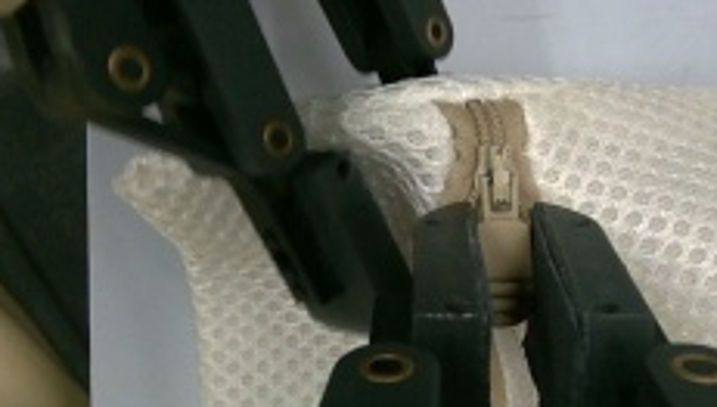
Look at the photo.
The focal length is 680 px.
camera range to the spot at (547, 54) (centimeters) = 18
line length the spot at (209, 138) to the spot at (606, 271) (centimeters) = 6
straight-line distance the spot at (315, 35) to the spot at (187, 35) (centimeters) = 9
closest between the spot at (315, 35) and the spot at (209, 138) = spot at (209, 138)
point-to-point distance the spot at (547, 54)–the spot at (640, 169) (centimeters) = 8
